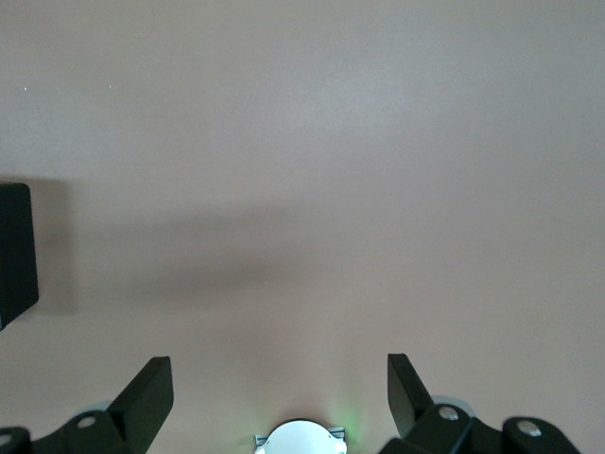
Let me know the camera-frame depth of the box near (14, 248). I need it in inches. 23.7
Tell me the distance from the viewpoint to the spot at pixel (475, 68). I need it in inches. 23.5
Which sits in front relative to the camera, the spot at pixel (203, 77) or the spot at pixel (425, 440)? spot at pixel (425, 440)
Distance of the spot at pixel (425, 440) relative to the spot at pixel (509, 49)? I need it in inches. 26.7
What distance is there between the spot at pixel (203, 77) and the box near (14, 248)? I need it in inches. 16.7
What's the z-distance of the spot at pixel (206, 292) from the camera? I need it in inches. 26.7
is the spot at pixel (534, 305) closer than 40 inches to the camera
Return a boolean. true
